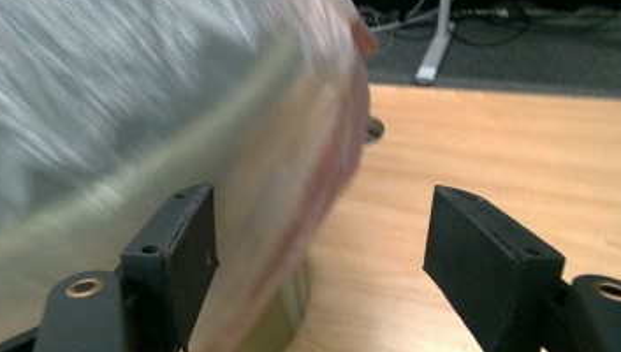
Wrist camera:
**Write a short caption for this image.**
A gripper's black fingers beside a clear plastic bag over a wood-grain surface.

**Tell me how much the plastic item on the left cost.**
Can't tell from the photo.

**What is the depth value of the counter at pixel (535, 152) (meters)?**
0.347

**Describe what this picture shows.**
A blurry, translucent plastic bag fills the left side of the view above a light wood-grain surface, with two black gripper fingers at the bottom and cables on a dark floor in the background.

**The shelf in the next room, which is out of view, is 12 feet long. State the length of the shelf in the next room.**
The shelf in the next room is 12 feet long.

